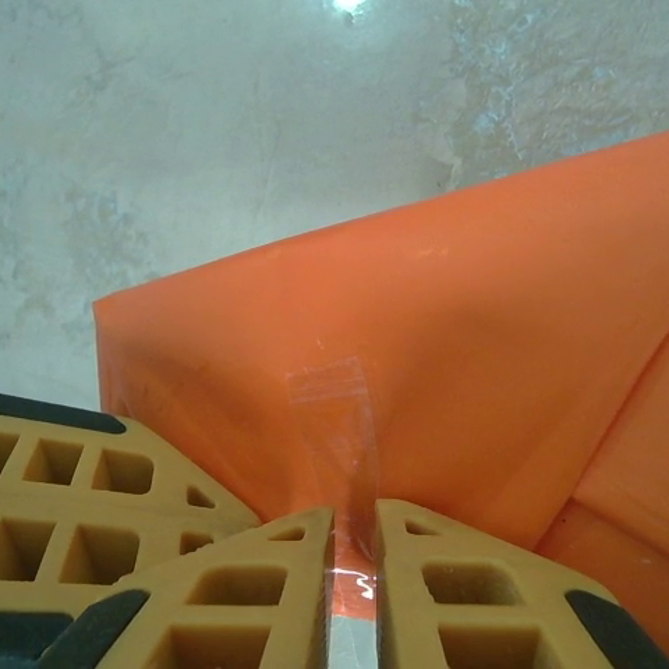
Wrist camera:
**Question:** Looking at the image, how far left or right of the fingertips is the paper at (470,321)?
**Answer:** Right: 16 mm

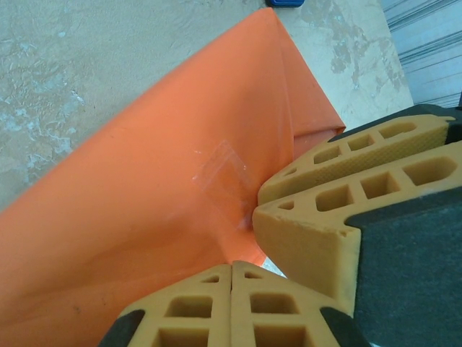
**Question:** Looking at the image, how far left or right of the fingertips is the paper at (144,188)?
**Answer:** Left: 25 mm

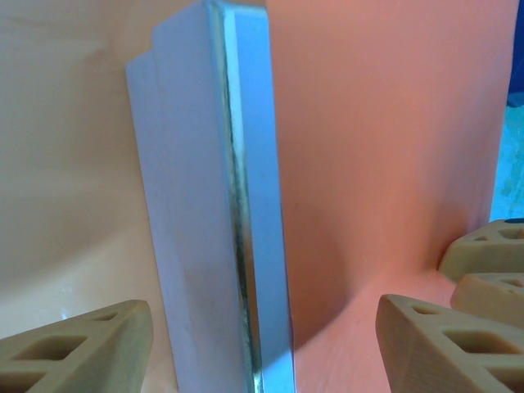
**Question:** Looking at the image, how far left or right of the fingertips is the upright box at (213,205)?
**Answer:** Left: 11 mm

